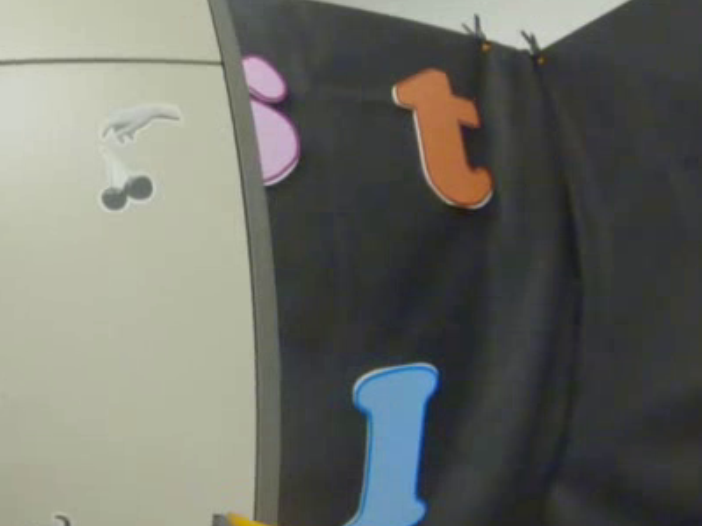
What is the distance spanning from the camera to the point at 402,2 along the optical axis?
7.036ft

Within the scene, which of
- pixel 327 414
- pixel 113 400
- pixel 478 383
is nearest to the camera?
pixel 113 400

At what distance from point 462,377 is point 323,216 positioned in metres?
0.352

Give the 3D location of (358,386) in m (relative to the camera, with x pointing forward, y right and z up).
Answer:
(0.788, 0.019, -0.190)

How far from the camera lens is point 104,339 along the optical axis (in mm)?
323

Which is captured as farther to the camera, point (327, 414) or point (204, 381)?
point (327, 414)

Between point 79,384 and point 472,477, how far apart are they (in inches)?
29.07

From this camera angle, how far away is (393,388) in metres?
0.814

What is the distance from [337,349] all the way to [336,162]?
30.5 cm

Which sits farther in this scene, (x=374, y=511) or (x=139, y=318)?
(x=374, y=511)

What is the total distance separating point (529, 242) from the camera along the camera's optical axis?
0.973m

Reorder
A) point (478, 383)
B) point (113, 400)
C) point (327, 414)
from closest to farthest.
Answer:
point (113, 400), point (327, 414), point (478, 383)

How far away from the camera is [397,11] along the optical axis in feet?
7.148

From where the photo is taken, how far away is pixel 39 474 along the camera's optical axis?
0.283m

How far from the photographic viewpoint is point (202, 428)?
13.42 inches

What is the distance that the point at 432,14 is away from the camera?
6.608 ft

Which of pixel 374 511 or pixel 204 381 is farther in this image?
pixel 374 511

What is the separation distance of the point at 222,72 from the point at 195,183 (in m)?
0.120

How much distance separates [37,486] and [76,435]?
45 mm

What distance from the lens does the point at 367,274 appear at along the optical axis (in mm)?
819

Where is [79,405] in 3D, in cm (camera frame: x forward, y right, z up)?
(30.5, -16.0, -10.1)

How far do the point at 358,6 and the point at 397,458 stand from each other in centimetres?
225.1

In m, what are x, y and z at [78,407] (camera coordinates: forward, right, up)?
(0.304, -0.161, -0.102)
